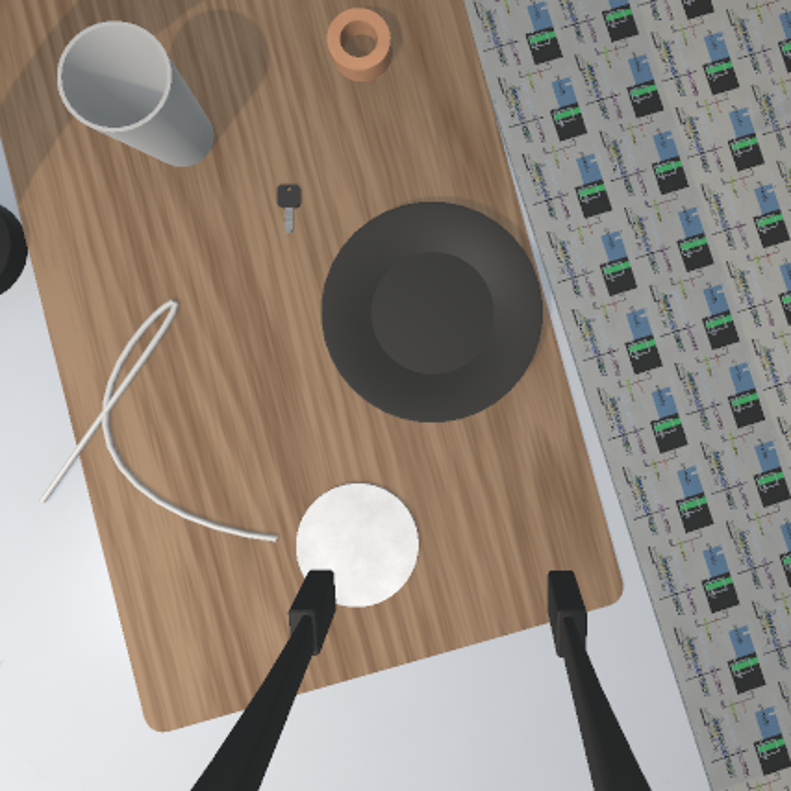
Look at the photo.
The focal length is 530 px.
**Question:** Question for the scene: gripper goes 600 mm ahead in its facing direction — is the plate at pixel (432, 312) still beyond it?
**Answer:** no

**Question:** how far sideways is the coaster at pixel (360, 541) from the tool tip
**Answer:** 85 mm to the left

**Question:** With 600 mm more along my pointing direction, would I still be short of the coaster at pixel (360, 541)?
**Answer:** no

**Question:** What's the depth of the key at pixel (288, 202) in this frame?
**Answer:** 460 mm

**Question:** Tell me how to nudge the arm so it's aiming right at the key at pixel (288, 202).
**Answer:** 151 mm to the left, 131 mm up

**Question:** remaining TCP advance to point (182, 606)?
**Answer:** 263 mm

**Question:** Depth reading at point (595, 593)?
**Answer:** 458 mm

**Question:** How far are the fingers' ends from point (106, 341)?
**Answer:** 433 mm

